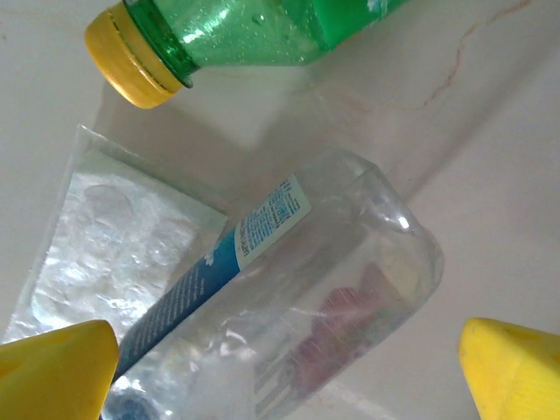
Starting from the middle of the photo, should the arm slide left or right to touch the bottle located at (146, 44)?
left

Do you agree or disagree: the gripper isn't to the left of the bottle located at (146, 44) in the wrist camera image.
agree

